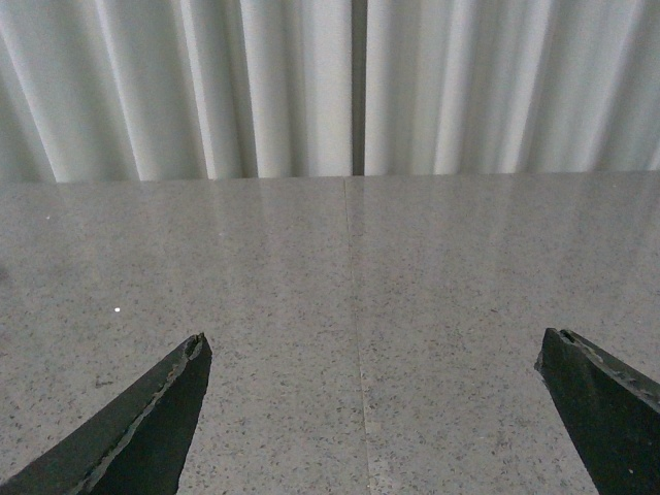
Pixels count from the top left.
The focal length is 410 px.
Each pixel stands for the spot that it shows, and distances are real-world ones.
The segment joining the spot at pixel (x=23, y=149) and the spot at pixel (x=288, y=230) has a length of 0.54 meters.
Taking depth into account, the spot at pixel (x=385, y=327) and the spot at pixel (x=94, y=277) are 0.31 meters apart.
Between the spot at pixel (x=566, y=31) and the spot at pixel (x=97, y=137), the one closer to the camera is the spot at pixel (x=566, y=31).
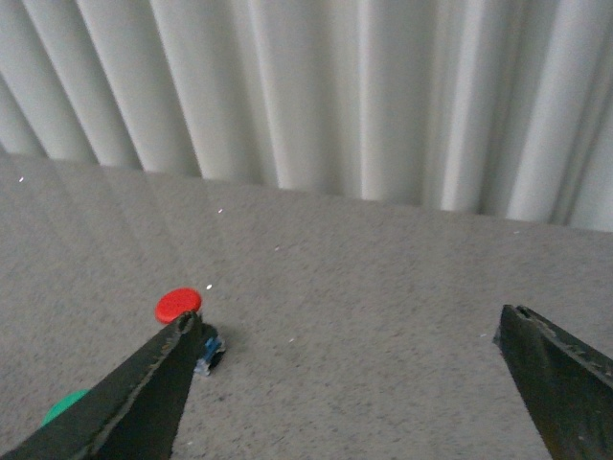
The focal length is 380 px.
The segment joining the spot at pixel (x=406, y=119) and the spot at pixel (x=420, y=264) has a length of 0.20 meters.
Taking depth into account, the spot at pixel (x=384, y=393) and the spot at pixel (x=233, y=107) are 0.48 meters apart.
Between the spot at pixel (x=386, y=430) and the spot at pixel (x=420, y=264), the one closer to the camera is the spot at pixel (x=386, y=430).
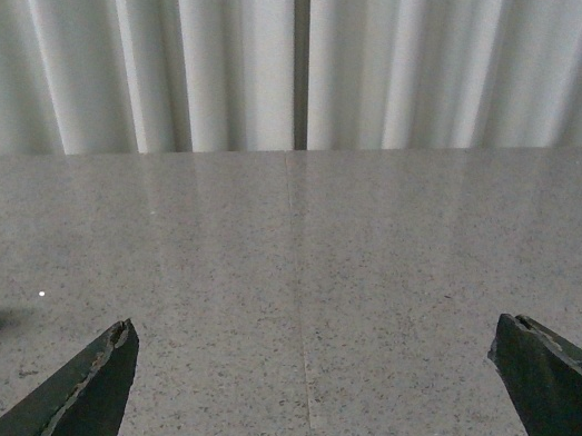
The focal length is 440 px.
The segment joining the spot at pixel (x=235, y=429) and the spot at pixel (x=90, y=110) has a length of 0.59 meters.
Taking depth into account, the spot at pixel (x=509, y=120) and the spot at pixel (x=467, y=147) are 0.08 meters apart.
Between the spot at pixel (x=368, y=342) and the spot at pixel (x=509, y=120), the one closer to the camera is the spot at pixel (x=368, y=342).
